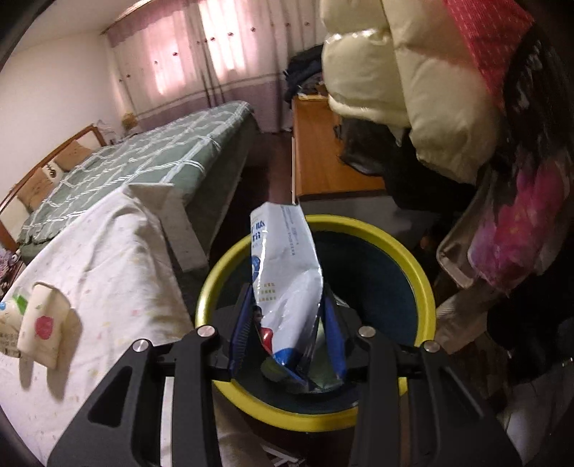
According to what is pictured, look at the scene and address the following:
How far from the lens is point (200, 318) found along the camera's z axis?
19.1cm

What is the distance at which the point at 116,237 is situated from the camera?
22.9cm

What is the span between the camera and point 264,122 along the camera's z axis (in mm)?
2498

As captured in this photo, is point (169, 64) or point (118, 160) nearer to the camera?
point (118, 160)

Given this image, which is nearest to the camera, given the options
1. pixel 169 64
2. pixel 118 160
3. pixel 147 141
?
pixel 118 160

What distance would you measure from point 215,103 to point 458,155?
2.919m

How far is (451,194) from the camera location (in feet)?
0.883

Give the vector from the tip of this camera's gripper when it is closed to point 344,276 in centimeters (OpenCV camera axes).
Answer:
(8.2, 2.0, 16.6)

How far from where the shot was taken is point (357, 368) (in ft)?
0.202

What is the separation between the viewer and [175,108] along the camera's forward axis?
2.362 metres

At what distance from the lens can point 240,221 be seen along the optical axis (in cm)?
153.2

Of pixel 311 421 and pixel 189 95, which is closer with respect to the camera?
pixel 311 421

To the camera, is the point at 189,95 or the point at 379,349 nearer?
the point at 379,349

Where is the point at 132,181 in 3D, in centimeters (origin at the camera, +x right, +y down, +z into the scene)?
(-72.4, -25.6, 84.4)

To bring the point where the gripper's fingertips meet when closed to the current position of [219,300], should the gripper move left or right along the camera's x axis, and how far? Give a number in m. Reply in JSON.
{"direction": "left", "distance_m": 0.071}

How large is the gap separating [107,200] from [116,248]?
0.125m

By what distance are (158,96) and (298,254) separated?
131.79 inches

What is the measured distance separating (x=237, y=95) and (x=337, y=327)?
2917mm

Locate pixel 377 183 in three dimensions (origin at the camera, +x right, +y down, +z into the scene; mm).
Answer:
(242, -137, 529)

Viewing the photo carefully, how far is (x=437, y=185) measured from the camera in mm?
277

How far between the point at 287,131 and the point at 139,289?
2800 mm

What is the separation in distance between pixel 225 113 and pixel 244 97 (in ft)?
3.679

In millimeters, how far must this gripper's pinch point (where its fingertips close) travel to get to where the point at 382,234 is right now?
160

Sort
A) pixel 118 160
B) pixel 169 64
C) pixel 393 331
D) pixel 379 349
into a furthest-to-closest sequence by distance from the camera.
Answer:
1. pixel 169 64
2. pixel 118 160
3. pixel 393 331
4. pixel 379 349

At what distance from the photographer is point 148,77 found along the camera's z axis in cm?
199.7

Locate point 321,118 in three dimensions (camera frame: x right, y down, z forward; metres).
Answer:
(0.195, -0.617, 1.028)

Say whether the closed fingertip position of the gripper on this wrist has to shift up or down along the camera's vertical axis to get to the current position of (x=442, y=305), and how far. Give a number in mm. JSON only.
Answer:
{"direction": "down", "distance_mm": 86}
